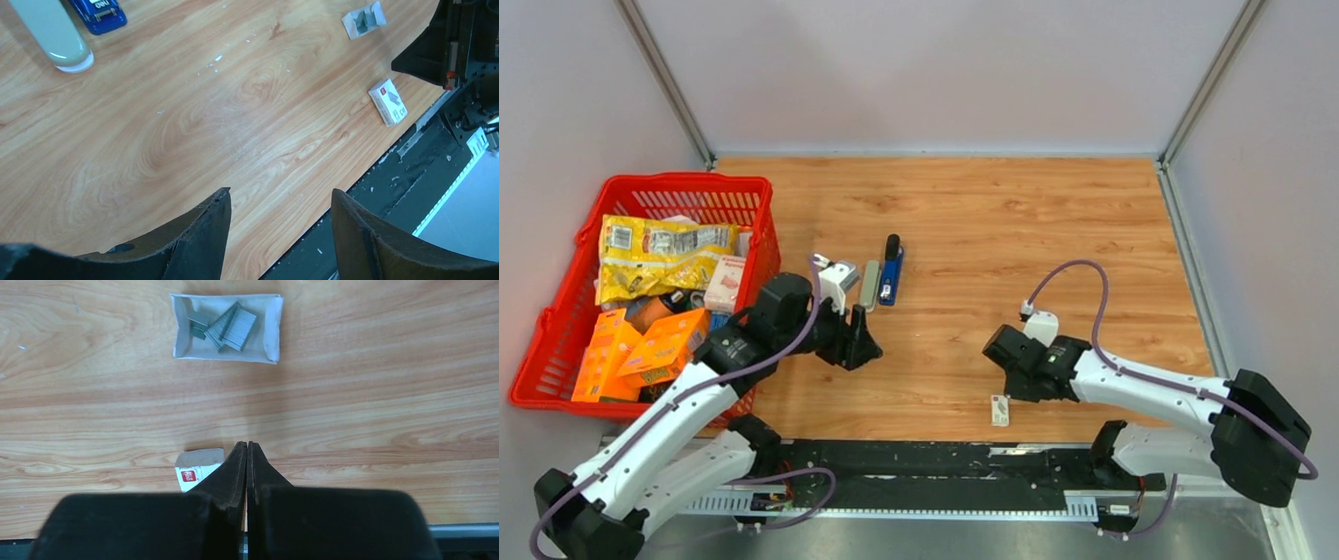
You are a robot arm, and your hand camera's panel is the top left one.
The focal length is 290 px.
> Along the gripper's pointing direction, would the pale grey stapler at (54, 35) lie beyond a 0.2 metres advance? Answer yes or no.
No
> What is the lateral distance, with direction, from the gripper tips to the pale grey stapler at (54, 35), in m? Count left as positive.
+0.162
